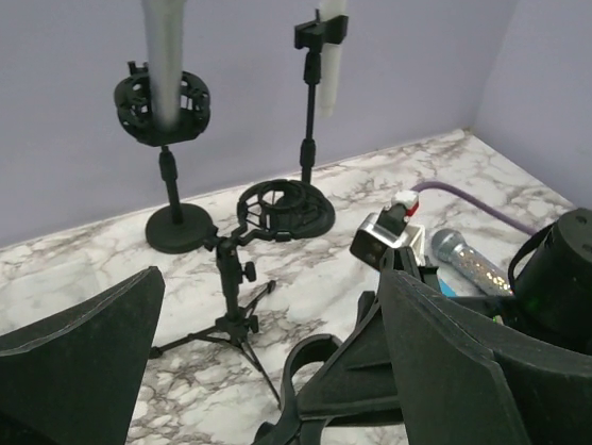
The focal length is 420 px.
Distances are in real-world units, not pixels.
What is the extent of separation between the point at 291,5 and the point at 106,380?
0.644 m

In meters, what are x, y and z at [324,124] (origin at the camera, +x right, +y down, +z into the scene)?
(0.054, -0.187, 0.796)

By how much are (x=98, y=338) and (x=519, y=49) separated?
0.973 meters

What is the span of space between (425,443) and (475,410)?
0.109ft

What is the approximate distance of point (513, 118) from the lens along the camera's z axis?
2.942ft

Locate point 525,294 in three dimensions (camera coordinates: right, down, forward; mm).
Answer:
(150, 47, 270)

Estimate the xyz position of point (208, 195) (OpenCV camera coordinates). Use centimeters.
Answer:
(-16.0, -4.9, 76.3)

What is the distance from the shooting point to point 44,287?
59.1cm

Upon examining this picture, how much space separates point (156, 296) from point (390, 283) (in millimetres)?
79

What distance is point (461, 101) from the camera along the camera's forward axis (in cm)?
93.1

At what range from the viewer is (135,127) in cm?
45.7

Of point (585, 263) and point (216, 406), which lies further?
point (216, 406)

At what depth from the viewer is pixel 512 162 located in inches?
34.72

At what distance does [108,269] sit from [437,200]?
0.577 meters

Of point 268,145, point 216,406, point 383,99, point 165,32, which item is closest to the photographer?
point 165,32

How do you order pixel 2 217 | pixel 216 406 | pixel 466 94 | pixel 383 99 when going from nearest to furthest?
1. pixel 216 406
2. pixel 2 217
3. pixel 383 99
4. pixel 466 94

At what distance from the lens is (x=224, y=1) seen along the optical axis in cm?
58.5

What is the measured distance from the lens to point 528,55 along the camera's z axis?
2.721 ft

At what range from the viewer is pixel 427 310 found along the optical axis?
0.333 ft

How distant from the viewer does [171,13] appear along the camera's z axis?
1.187ft

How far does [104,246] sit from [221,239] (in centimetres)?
34.7

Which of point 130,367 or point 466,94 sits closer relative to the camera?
point 130,367

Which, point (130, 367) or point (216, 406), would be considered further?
point (216, 406)
